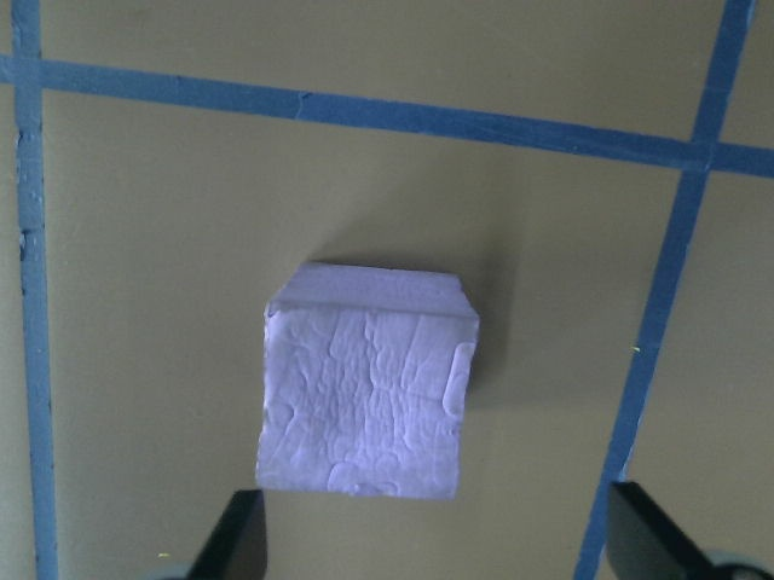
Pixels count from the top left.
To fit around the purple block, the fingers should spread 6 centimeters.
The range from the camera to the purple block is 16 centimeters.
